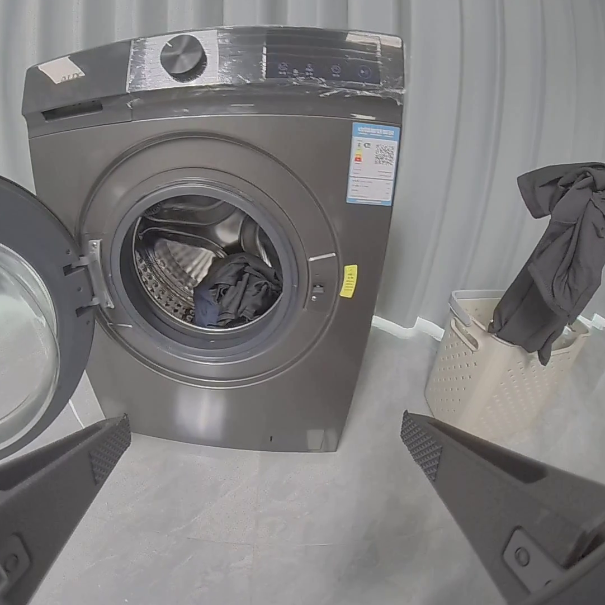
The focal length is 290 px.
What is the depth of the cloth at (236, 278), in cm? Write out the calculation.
Actual size: about 16.1 cm
Opposite edges: (236, 253), (238, 324)
Apparent size = sqrt((238 - 236)^2 + (324 - 253)^2) = 71 px
Distance = focal length * actual size / apparent size = 290 * 16.1 / 71 = 65.8 cm
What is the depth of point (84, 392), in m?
0.76
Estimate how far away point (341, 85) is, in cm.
31.6
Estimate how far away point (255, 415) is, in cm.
58.4
